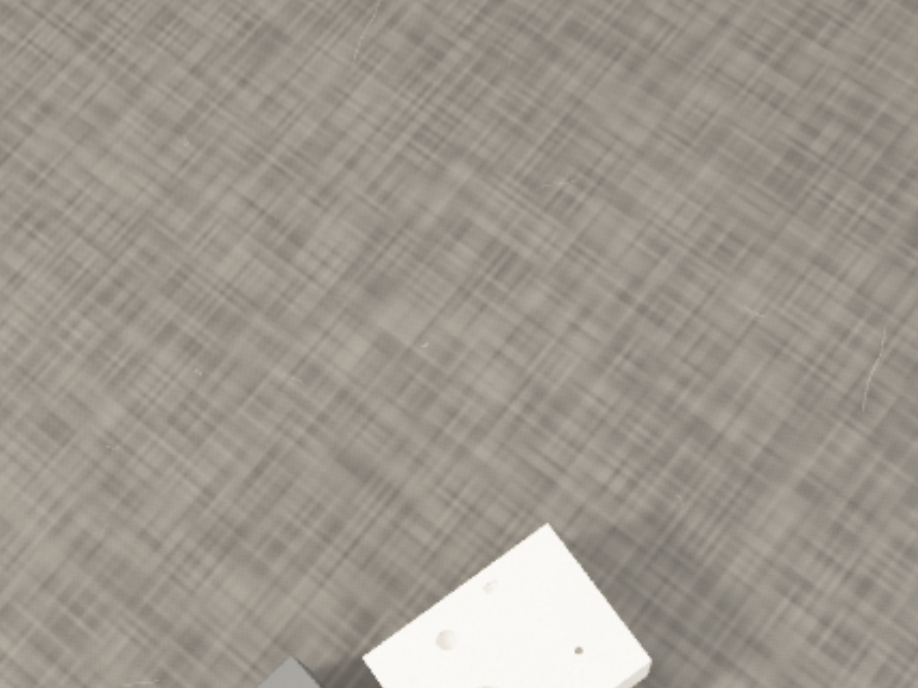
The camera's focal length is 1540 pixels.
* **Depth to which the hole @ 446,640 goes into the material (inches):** 0.2
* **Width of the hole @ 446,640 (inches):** 0.4
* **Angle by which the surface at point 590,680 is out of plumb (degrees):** 90
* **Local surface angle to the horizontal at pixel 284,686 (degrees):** 0
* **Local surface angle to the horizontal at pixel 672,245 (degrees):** 0
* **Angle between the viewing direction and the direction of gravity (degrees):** 20
